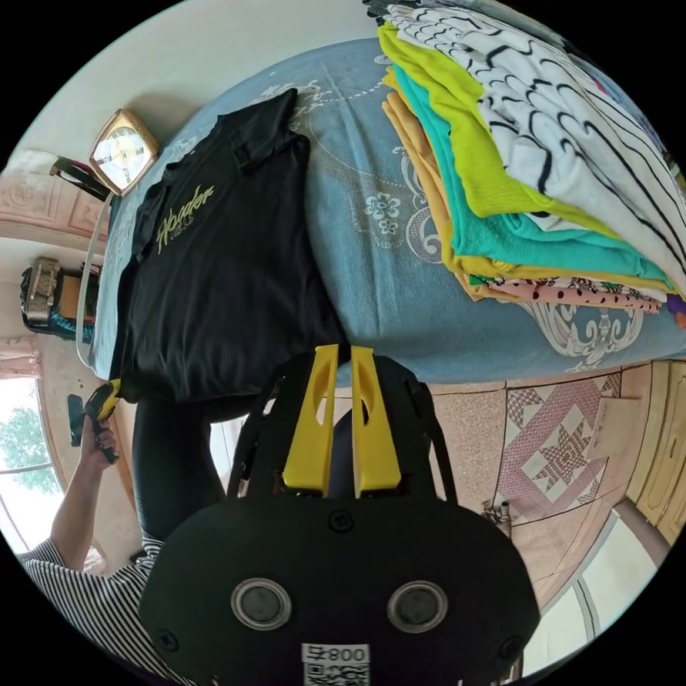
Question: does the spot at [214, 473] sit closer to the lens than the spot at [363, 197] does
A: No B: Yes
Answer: A

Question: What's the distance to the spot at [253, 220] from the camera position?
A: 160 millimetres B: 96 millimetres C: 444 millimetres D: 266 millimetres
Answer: D

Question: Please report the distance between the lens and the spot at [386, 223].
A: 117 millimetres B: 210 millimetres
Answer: B

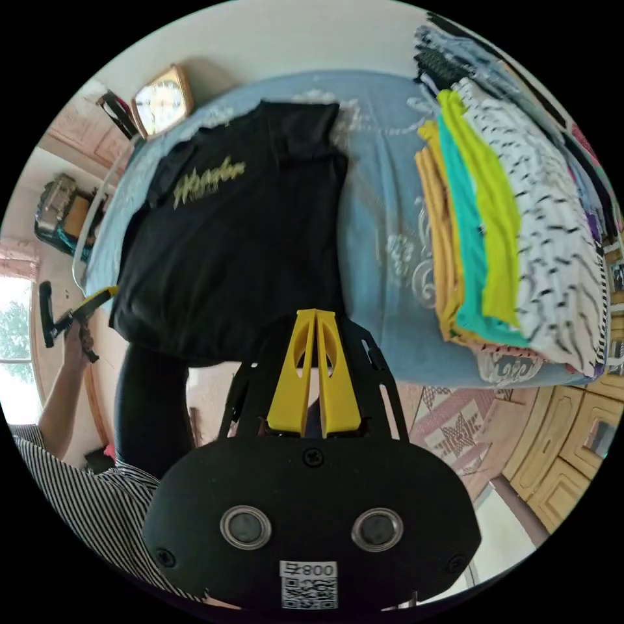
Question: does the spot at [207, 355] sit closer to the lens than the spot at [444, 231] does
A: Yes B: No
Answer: B

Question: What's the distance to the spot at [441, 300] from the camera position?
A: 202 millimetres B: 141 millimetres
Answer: A

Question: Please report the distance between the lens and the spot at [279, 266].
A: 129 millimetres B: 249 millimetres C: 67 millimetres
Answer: B

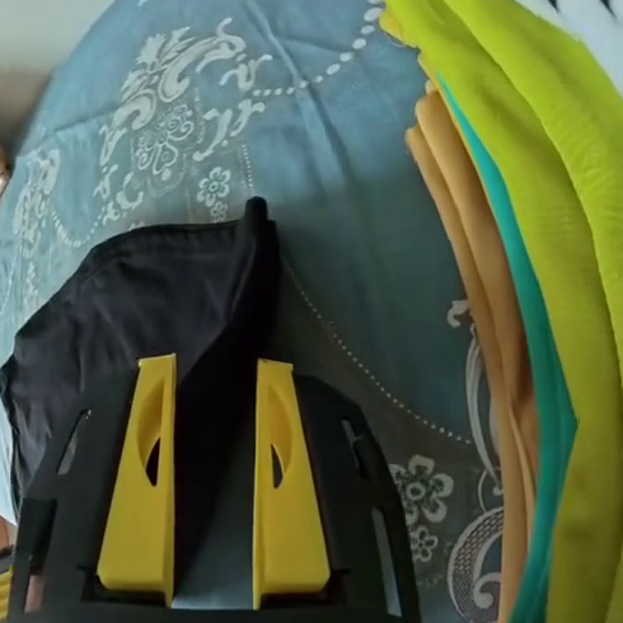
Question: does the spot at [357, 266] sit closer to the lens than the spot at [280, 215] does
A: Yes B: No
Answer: A

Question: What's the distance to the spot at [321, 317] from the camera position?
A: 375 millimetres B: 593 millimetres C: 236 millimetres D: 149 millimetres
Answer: C

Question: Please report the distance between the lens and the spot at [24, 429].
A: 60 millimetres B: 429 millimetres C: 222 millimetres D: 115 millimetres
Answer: B

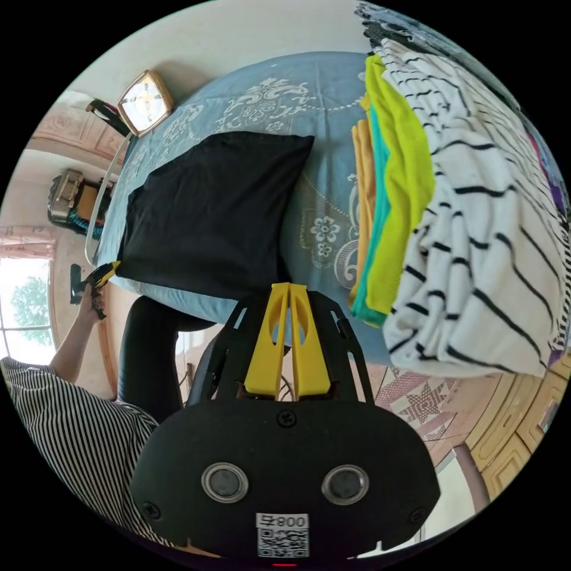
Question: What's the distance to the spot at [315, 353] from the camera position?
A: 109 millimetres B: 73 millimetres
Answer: B

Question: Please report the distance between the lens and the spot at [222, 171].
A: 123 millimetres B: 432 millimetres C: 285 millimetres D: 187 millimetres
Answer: C

